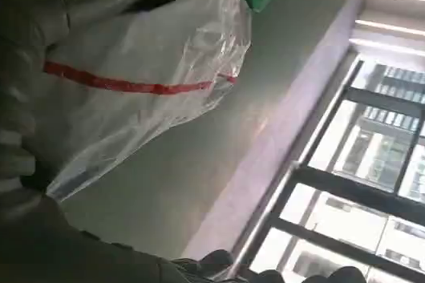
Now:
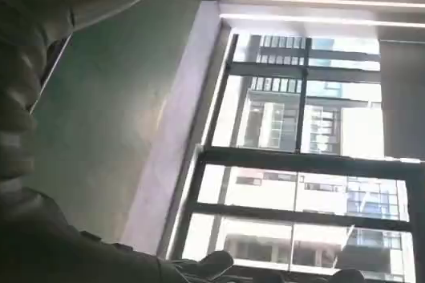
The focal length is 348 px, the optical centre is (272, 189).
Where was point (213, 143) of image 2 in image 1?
[310, 163]
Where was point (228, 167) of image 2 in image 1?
[318, 191]
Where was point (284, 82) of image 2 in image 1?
[399, 117]
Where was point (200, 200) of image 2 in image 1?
[282, 216]
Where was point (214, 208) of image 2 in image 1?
[294, 228]
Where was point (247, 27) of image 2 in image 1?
[374, 55]
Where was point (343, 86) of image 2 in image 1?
out of view
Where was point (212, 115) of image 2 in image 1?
[316, 135]
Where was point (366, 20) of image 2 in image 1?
out of view
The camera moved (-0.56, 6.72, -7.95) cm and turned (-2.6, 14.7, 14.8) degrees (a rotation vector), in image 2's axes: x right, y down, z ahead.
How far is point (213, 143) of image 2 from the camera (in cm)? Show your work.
Same point in image 1: (310, 163)
Lens distortion: small
With the camera's turn undone = (310, 163) rotated by (2.6, -14.7, -14.8) degrees = (211, 150)
Shift in y = 150 − 143 = 7 px, too small to triangulate
Depth by eye ≈ 336.0 cm
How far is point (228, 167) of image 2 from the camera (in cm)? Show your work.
Same point in image 1: (318, 191)
Lens distortion: small
With the camera's turn undone = (318, 191) rotated by (2.6, -14.7, -14.8) degrees = (226, 175)
Shift in y = 175 − 167 = 8 px, too small to triangulate
Depth by eye ≈ 320.4 cm
